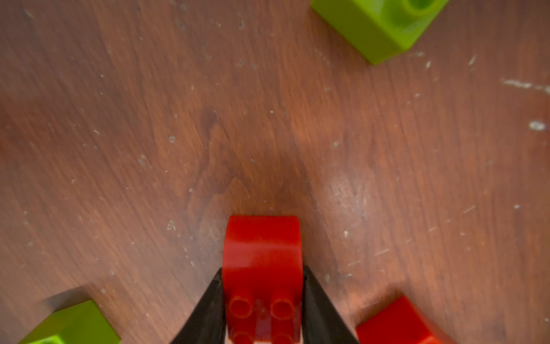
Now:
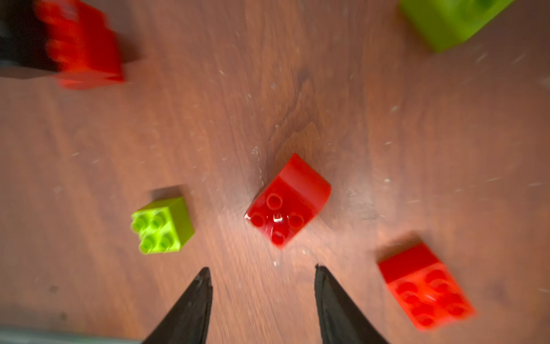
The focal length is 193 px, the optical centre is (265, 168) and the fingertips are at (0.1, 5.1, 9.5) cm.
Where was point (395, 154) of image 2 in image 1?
[348, 200]
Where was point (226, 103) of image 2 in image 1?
[115, 171]
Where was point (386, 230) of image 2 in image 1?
[358, 290]
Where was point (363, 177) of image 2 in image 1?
[316, 234]
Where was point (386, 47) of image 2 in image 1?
[307, 67]
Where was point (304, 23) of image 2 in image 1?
[192, 50]
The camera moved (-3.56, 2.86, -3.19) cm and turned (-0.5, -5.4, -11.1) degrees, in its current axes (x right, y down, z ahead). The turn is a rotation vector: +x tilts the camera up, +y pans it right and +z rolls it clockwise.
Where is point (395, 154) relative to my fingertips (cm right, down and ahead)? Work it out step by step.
Same point in image 1: (348, 200)
Lens distortion: small
With the camera's turn undone = (348, 200) rotated by (0.5, 5.4, 11.1) degrees = (362, 218)
Parallax in y = 218 - 154 = 64 px
Pixels from centre = 218 - 168 = 50 px
Depth = (focal length * move down - pixels from centre * move ahead) / parallax = (193 * 2.86 - 50 * (-3.19)) / 64 = (551.98 - (-159.5)) / 64 = 711.48 / 64 = 11.1 cm
Right of the camera = (x - centre x) * depth / focal length = (395 - 265) * 11.1 / 193 = 7.5 cm
Down from the camera = (y - centre y) * depth / focal length = (154 - 168) * 11.1 / 193 = -0.8 cm
Offset = (right, down, depth) - fingertips = (7.5, -0.8, 11.1) - (0.1, 5.1, 9.5) = (7.4, -5.9, 1.6) cm
Is that point where the fingertips would close? no
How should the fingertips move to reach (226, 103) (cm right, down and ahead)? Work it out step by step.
Same point in image 1: (115, 171)
Lens distortion: small
With the camera's turn undone = (115, 171) rotated by (0.5, 5.4, 11.1) degrees = (144, 144)
Parallax in x = 144 - 226 = -82 px
Pixels from centre = 144 - 265 = -121 px
Depth = (focal length * move right - pixels from centre * move ahead) / parallax = (193 * (-3.56) - (-121) * (-3.19)) / (-82) = (-687.08 - 385.99) / (-82) = -1073.07 / (-82) = 13.1 cm
Right of the camera: about -2.6 cm
Down from the camera: about -4.1 cm
Offset = (right, down, depth) - fingertips = (-2.6, -4.1, 13.1) - (0.1, 5.1, 9.5) = (-2.7, -9.2, 3.6) cm
Is that point where the fingertips would close? no
